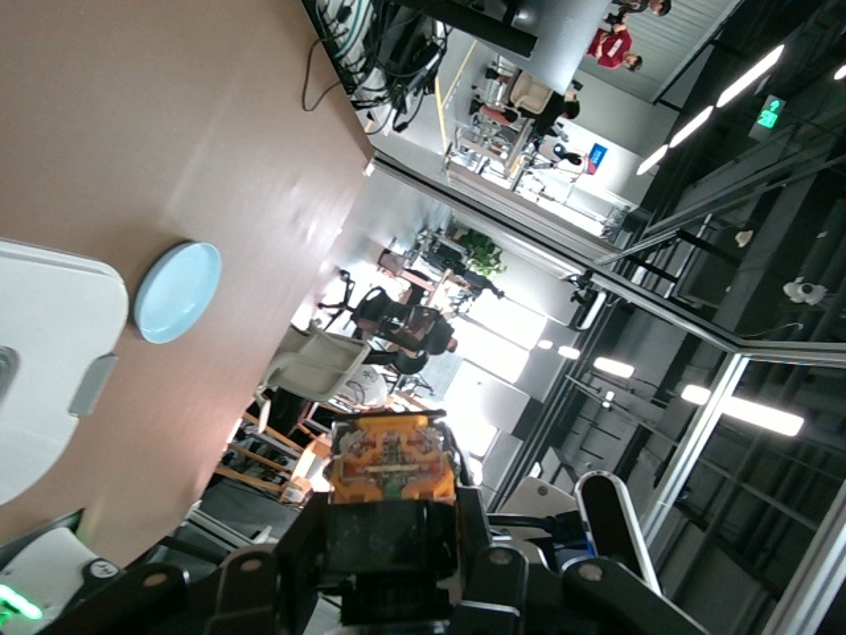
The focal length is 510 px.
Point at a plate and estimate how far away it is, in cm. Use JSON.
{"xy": [177, 290], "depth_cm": 84.3}
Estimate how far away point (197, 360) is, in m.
1.063
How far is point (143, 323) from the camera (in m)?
0.794
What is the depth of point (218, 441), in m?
1.437
